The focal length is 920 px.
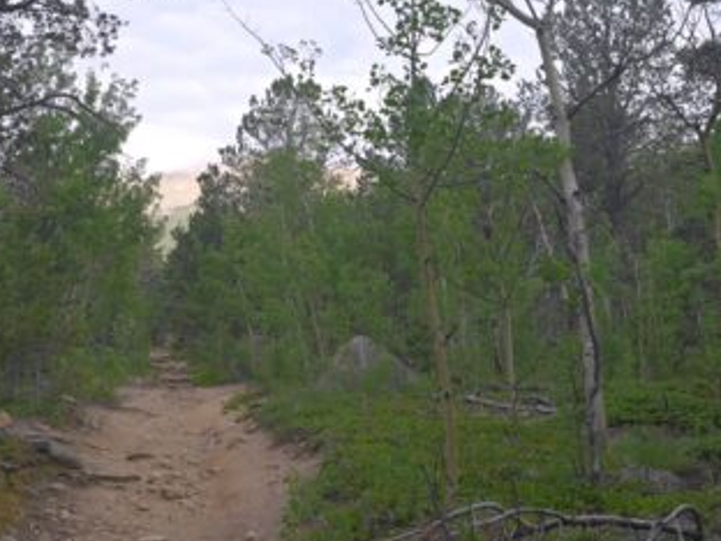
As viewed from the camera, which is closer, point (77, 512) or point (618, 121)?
point (77, 512)

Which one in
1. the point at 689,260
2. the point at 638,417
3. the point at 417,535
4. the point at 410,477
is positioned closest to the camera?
the point at 417,535

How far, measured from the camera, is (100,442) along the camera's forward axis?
14.9 meters

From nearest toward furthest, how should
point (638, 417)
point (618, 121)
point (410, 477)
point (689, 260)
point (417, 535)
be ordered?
point (417, 535), point (410, 477), point (638, 417), point (689, 260), point (618, 121)

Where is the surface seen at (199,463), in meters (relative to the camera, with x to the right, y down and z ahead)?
(-2.60, 3.11, 14.40)

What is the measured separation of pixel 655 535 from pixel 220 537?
211 inches

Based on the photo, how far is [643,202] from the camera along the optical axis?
103ft

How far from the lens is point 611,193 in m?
25.9

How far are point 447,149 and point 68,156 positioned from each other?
11.0m

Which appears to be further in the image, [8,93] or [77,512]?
[8,93]

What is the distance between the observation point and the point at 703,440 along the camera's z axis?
1097cm

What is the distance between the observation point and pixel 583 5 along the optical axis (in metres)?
23.1

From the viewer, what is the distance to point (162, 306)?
3804 cm

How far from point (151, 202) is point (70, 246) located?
1063 cm

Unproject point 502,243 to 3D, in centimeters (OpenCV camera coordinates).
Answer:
(156, -27, 1087)

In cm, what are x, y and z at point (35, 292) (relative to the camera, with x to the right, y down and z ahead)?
(-389, 26, 1058)

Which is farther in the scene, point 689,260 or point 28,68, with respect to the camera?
point 689,260

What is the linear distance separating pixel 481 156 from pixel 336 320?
12440mm

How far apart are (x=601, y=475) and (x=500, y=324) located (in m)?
4.28

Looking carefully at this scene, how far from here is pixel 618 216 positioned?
2685 cm

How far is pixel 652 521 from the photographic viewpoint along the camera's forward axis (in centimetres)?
612

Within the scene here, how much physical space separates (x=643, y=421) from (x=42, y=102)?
9257 millimetres

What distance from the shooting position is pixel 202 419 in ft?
64.7
